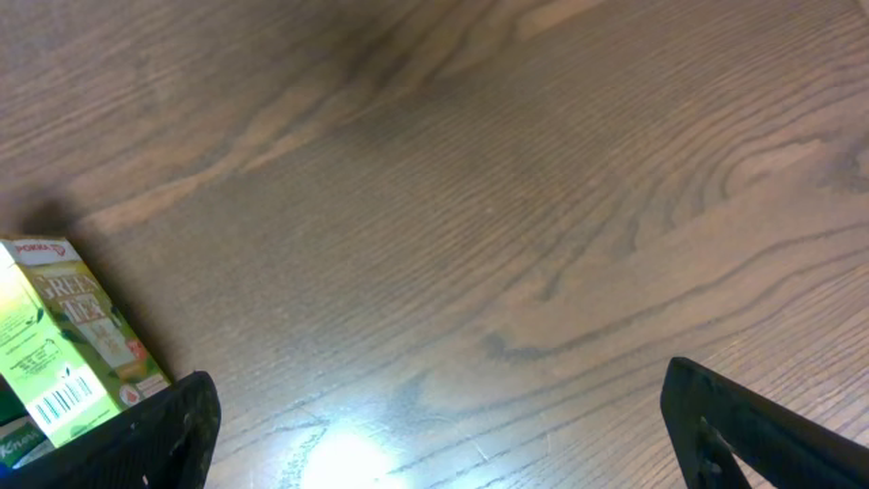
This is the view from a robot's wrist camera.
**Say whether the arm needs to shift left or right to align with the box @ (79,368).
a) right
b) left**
b

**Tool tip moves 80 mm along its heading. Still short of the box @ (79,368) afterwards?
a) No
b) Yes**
b

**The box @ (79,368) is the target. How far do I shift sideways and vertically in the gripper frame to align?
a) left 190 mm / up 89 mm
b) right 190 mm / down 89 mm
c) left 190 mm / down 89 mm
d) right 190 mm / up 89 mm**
c

